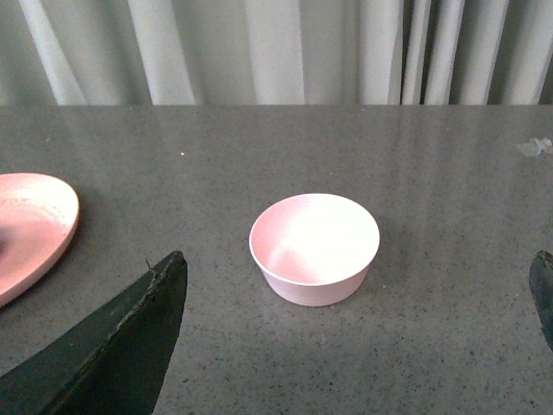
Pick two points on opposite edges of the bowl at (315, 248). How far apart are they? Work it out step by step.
True size ≈ 11.5 cm
Opposite edges: (285, 298), (337, 195)
Apparent size = √((337 − 285)² + (298 − 195)²) = 115 px
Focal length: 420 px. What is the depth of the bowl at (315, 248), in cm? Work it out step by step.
Depth = focal length × true size ÷ apparent size = 420 × 11.5 ÷ 115 = 42.0 cm
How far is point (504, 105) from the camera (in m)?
0.734
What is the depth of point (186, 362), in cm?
32.4
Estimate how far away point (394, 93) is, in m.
0.711
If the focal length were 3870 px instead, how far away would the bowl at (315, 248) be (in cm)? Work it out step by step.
Depth = focal length × true size ÷ apparent size = 3870 × 11.5 ÷ 115 = 387.0 cm
